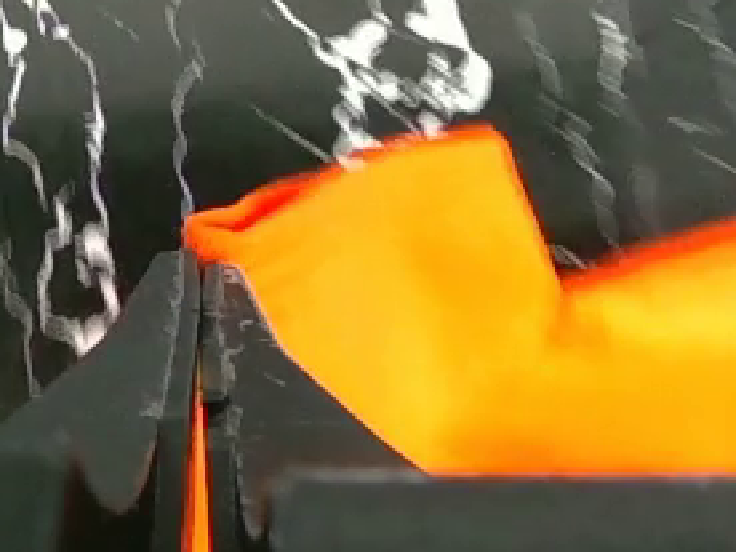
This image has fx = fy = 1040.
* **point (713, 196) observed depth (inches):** 14.8
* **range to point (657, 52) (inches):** 14.7
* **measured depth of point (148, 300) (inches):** 5.0
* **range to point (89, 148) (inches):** 12.2
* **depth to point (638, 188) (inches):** 14.5
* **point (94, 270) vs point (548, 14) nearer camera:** point (94, 270)
